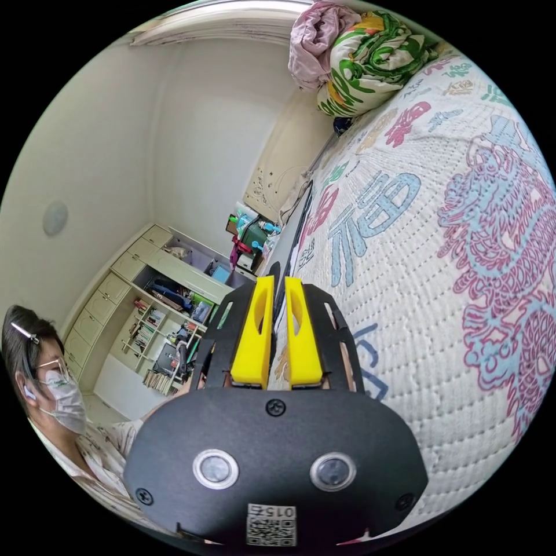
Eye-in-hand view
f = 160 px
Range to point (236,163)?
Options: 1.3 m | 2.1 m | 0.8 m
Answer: 2.1 m
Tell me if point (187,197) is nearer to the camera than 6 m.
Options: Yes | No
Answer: Yes
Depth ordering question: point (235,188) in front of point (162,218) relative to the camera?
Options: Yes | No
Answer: Yes
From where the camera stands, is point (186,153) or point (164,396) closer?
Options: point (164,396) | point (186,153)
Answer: point (186,153)
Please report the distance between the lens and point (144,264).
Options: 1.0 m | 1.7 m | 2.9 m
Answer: 2.9 m
